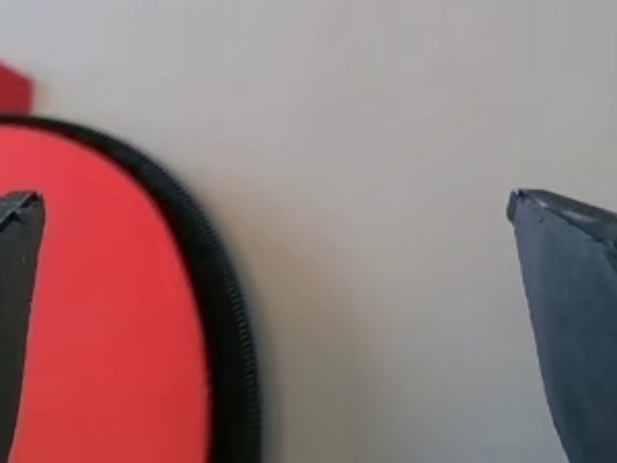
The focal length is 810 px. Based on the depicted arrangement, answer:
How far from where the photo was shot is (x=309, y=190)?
241mm

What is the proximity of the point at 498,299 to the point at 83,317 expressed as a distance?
4.42 inches

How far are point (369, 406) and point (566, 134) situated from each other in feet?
0.33

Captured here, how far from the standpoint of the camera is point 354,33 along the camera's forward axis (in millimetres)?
264

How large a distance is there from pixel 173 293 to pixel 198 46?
92mm

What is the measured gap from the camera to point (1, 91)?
0.859ft

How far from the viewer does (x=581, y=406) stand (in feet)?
0.35

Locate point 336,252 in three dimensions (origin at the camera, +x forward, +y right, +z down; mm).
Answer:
(232, 7, 6)

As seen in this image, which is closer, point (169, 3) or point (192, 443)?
point (192, 443)

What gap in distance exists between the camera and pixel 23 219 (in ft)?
0.36

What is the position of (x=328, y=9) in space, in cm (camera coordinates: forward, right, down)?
(26.9, 0.6, -7.5)

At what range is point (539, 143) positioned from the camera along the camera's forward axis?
0.801 ft

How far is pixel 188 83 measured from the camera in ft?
0.85

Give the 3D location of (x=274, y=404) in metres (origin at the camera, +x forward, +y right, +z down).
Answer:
(0.215, -0.010, 0.045)

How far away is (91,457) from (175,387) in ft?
0.09

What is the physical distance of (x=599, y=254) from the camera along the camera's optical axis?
103 millimetres

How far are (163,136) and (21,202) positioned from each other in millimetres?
140

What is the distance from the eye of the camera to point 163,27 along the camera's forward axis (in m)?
0.27

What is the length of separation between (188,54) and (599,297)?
19.1 centimetres
